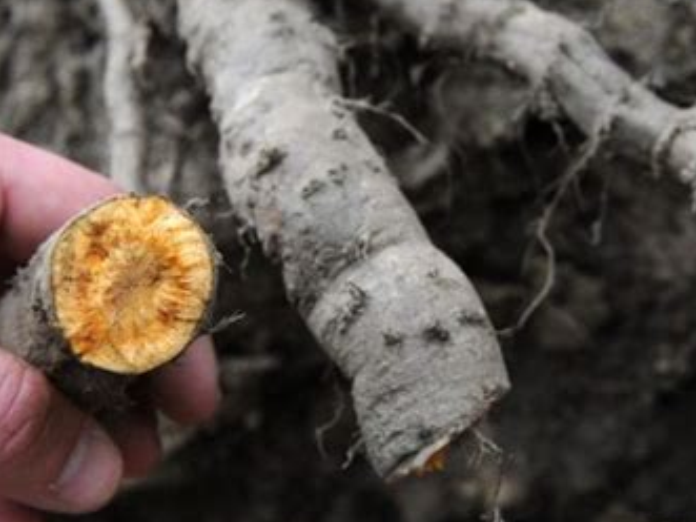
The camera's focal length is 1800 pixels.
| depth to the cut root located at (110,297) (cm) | 29.5 |
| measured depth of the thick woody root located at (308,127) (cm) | 32.5 |
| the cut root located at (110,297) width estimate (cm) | 2.8 |
